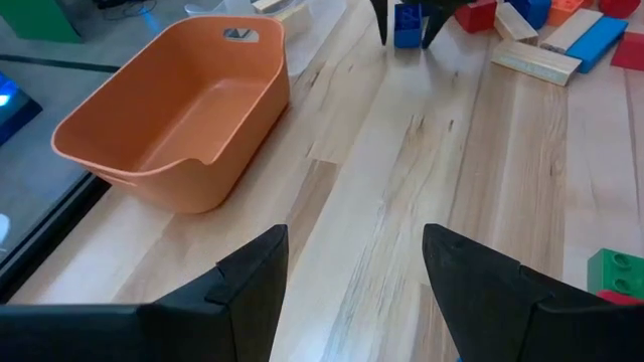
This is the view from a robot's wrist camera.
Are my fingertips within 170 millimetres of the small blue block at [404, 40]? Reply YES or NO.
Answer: NO
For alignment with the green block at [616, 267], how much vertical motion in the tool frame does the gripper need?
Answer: Should be 57 millimetres down.
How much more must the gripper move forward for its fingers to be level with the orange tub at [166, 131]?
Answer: Approximately 262 millimetres.
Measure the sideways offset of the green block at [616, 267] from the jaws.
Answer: Approximately 163 millimetres to the right.
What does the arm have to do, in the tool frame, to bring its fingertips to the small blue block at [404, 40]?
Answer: Move 81 millimetres to the right, 83 millimetres up and 316 millimetres forward.
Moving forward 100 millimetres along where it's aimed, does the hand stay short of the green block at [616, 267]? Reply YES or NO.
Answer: NO
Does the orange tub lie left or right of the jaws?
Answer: Looks like left.
